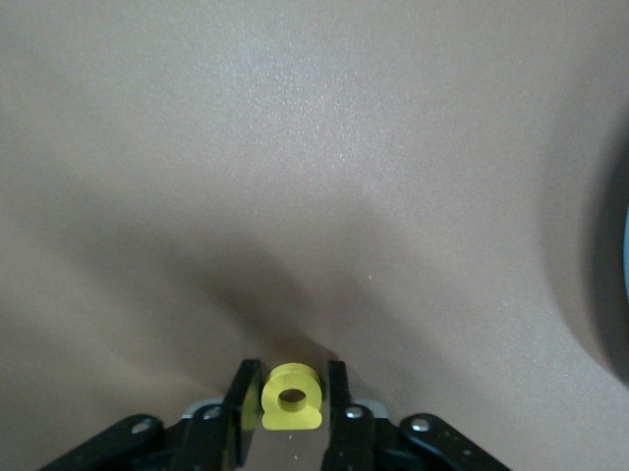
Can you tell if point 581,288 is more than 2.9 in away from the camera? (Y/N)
Y.

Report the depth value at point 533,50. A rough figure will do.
6 in.

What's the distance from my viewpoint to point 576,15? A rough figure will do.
6 in.

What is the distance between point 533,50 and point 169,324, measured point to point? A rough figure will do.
7 in.

